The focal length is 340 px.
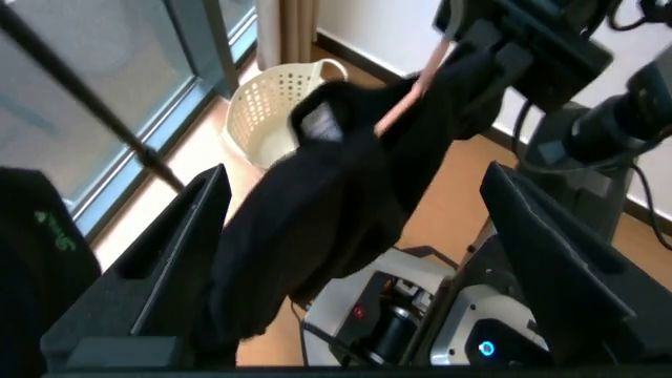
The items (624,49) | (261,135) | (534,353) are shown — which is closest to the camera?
(534,353)

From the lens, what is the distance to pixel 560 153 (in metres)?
0.503

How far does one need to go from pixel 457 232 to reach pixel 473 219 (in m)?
0.093

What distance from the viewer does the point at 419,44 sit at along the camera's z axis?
1378mm

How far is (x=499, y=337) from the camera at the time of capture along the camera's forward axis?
1.413ft

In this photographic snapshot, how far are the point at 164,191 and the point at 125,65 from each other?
471 millimetres

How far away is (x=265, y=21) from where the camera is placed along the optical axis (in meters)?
1.171

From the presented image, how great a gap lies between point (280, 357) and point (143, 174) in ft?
2.833

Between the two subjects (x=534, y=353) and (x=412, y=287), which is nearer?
(x=534, y=353)

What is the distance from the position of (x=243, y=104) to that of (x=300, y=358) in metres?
0.921

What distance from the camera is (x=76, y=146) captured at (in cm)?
113.2

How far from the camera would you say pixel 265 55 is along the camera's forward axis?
1.346m

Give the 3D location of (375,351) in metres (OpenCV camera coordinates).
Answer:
(0.130, 0.500, 1.040)

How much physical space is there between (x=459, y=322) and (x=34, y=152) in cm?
124.7

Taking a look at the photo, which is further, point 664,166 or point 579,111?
point 664,166

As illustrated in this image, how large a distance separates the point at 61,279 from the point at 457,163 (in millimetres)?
1404

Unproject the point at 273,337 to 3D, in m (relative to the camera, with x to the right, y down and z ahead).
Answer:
(-0.210, 0.531, 1.206)

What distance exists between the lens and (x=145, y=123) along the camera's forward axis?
1.352 meters

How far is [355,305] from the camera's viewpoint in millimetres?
1041

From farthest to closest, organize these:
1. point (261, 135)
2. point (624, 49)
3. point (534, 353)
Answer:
point (261, 135) → point (624, 49) → point (534, 353)

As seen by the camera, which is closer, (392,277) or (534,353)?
(534,353)

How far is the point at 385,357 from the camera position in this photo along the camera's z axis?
102.6cm

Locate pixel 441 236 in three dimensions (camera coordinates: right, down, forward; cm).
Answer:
(44.1, 19.7, 138.4)
